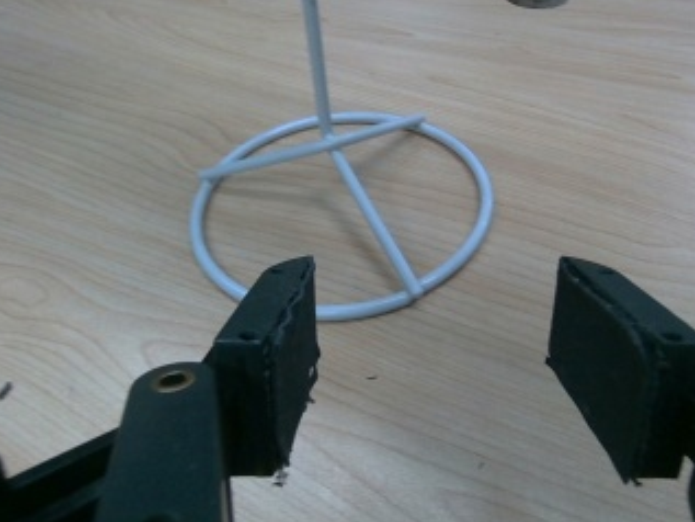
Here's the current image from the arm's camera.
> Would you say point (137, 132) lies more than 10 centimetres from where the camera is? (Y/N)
Y.
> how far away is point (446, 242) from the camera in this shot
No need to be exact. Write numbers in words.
Twenty centimetres.
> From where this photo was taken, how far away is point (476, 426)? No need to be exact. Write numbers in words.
Fourteen centimetres.
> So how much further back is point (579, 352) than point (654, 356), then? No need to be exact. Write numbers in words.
Two centimetres.
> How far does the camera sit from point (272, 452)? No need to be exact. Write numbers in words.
Seven centimetres.
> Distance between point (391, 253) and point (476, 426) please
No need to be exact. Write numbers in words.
Seven centimetres.
